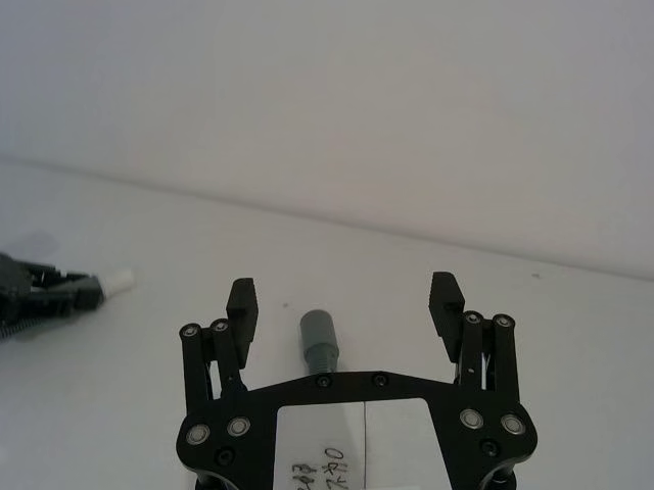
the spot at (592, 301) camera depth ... 0.40m.
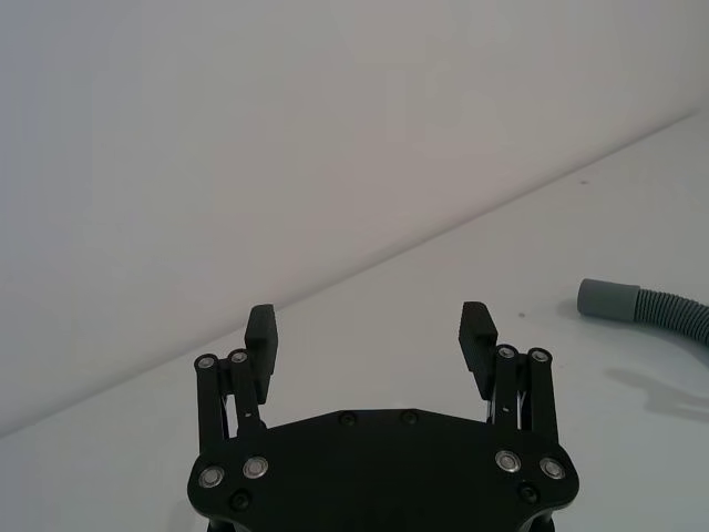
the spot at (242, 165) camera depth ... 0.37m.
